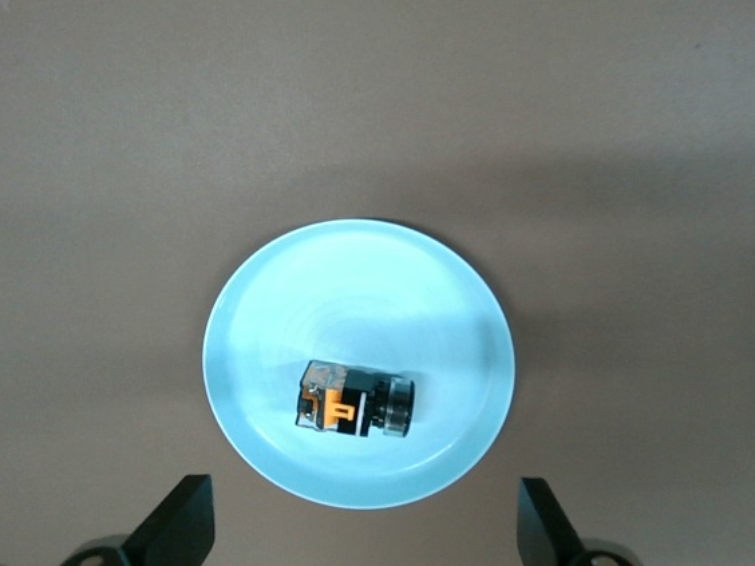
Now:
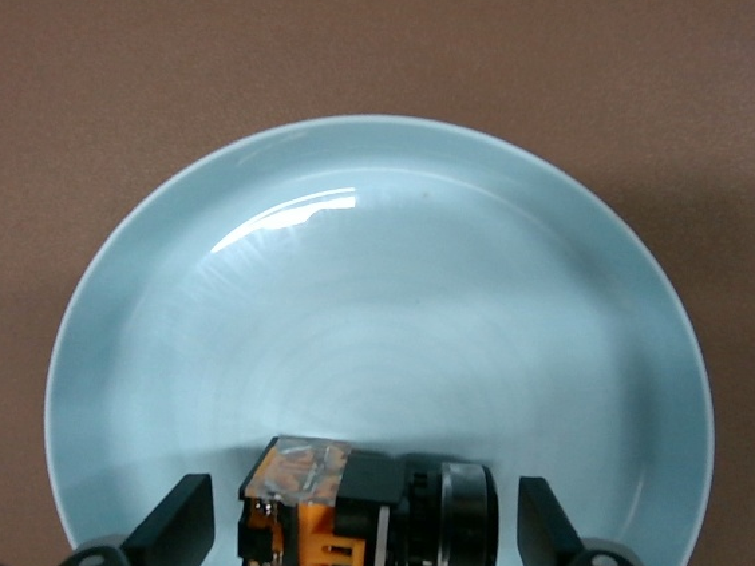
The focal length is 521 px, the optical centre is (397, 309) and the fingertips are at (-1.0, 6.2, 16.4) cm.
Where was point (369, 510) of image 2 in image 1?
[357, 393]
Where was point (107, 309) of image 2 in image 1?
[234, 296]
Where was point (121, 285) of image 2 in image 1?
[241, 286]
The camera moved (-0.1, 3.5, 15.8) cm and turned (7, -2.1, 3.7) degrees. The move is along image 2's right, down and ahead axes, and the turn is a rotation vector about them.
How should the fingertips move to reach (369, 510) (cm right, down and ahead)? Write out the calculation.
In image 1: (357, 393)
Lens distortion: small
With the camera's turn undone = (357, 393) rotated by (-7, 2.1, -3.7) degrees = (383, 462)
Shift in y = 462 - 510 = -48 px
Pixels from centre = 462 - 309 = 153 px
Depth = (focal length × move down - pixels from centre × move ahead) / shift = (521 × 3.5 - 153 × 15.8) / (-48) = (1823.5 - 2417.4) / (-48) = -593.9 / (-48) = 12.4 cm
Right of the camera = (x - centre x) × depth / focal length = (369 - 397) × 12.4 / 521 = -0.7 cm
Down from the camera = (y - centre y) × depth / focal length = (510 - 309) × 12.4 / 521 = 4.8 cm
Offset = (right, down, depth) - fingertips = (-0.7, 4.8, 12.4) - (-1.0, 6.2, 16.4) = (0.3, -1.4, -4.0) cm
Between the fingers? maybe
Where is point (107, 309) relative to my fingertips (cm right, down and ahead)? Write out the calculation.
In image 1: (234, 296)
Lens distortion: small
With the camera's turn undone = (234, 296) rotated by (-7, 2.1, -3.7) degrees = (255, 369)
Shift in x = 255 - 107 = 148 px
Pixels from centre = 255 - 397 = -142 px
Depth = (focal length × move right - pixels from centre × move ahead) / shift = (521 × (-0.1) - (-142) × 15.8) / 148 = (-52.1 - (-2243.6)) / 148 = 2191.5 / 148 = 14.8 cm
Right of the camera = (x - centre x) × depth / focal length = (107 - 397) × 14.8 / 521 = -8.2 cm
Down from the camera = (y - centre y) × depth / focal length = (309 - 309) × 14.8 / 521 = 0.0 cm
Offset = (right, down, depth) - fingertips = (-8.2, 0.0, 14.8) - (-1.0, 6.2, 16.4) = (-7.2, -6.2, -1.6) cm
Between the fingers? no
